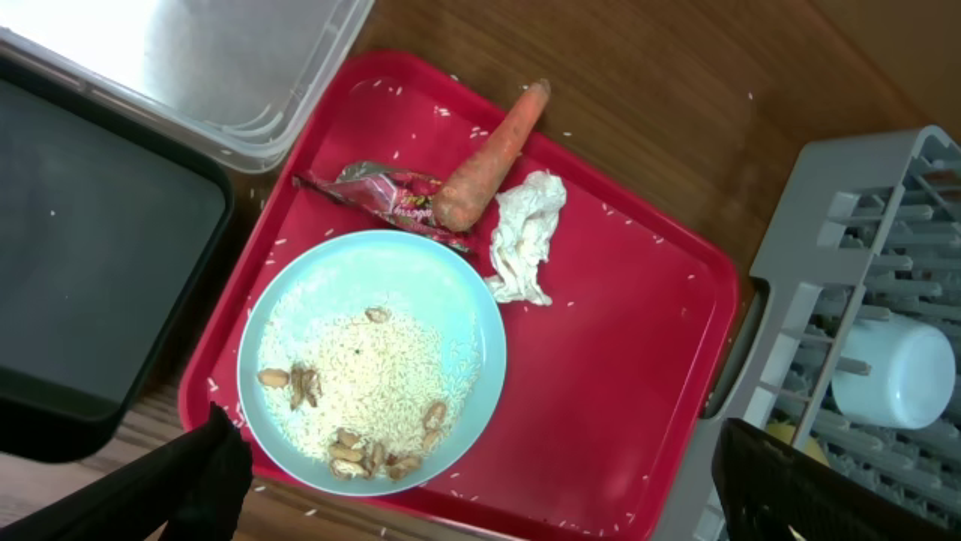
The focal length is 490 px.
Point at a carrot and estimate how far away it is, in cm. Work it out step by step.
Pixel: (469, 190)
Opposite edges: (444, 224), (548, 84)
Size in pixels = √((548 − 444)² + (224 − 84)²) = 174 px
Actual size ≈ 13.0 cm
Depth = focal length × actual size ÷ size in pixels = 490 × 13.0 ÷ 174 = 36.6 cm
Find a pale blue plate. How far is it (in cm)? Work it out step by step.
Pixel: (365, 265)
Opposite edges: (237, 362), (505, 362)
Size in pixels = 505 − 237 = 268 px
Actual size ≈ 18.4 cm
Depth = focal length × actual size ÷ size in pixels = 490 × 18.4 ÷ 268 = 33.6 cm
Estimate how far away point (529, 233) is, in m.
0.363
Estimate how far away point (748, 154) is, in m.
0.477
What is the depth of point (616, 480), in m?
0.435
